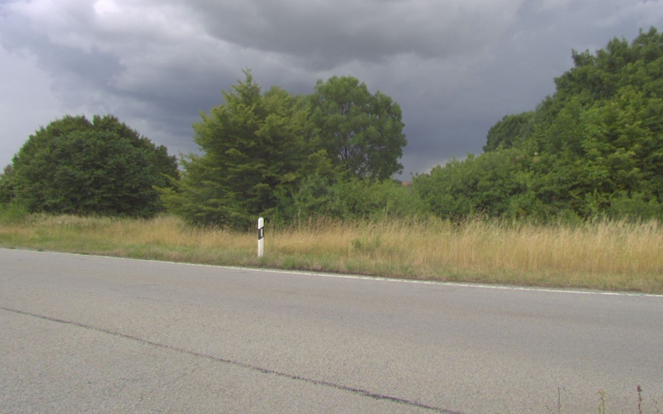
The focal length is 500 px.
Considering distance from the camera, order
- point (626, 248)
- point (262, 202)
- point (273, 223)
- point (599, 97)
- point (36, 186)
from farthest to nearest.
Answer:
point (36, 186) → point (599, 97) → point (262, 202) → point (273, 223) → point (626, 248)

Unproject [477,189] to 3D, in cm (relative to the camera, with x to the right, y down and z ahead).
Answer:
(642, -76, 2147)

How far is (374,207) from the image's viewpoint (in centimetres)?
2142

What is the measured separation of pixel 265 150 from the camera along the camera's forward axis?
2021 centimetres

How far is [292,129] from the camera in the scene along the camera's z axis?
20351 millimetres

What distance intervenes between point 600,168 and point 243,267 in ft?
53.5

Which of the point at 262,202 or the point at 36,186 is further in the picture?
the point at 36,186

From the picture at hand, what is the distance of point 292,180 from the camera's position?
757 inches

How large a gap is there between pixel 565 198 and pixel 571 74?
10.5 metres

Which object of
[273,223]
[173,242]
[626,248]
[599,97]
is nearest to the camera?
[626,248]

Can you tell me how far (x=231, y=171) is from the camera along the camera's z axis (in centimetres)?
1999

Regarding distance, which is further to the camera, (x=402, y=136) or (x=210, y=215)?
(x=402, y=136)

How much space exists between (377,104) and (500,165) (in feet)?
24.6

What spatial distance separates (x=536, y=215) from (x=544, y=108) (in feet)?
52.1

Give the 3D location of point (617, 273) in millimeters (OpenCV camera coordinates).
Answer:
(5902, 1329, 10082)

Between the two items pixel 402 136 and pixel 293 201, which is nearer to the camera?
pixel 293 201

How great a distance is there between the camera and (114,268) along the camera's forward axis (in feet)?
35.6

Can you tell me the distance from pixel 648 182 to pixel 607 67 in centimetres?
817

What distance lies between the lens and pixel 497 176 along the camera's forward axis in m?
21.4

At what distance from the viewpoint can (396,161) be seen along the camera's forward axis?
27719 millimetres

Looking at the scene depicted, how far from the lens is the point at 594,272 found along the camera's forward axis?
405 inches

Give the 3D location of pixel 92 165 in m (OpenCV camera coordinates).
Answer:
(-15.43, -2.61, 32.51)

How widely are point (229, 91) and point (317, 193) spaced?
18.7ft
